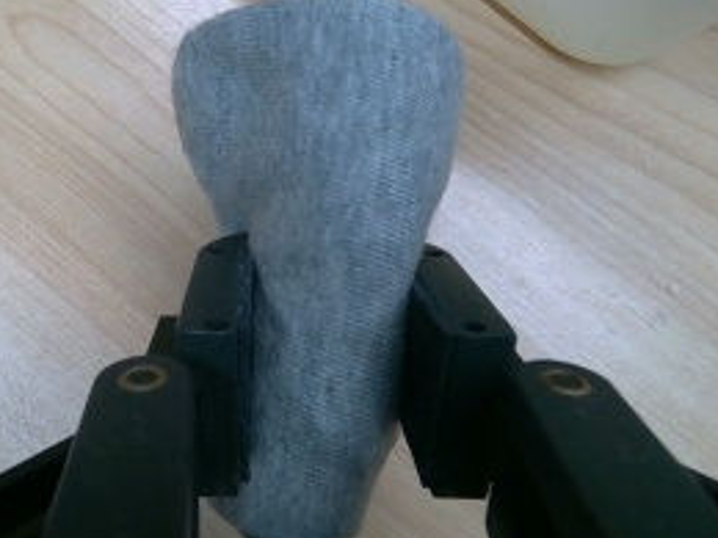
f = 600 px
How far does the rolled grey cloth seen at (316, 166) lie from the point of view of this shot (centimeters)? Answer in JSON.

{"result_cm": 8.0}

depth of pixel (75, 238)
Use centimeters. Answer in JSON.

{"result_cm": 13.6}

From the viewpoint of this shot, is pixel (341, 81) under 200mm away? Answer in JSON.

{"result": true}

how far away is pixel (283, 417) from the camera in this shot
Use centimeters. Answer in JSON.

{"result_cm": 8.4}

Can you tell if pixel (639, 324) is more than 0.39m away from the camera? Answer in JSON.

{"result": false}

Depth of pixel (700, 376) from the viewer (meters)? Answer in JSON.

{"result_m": 0.166}

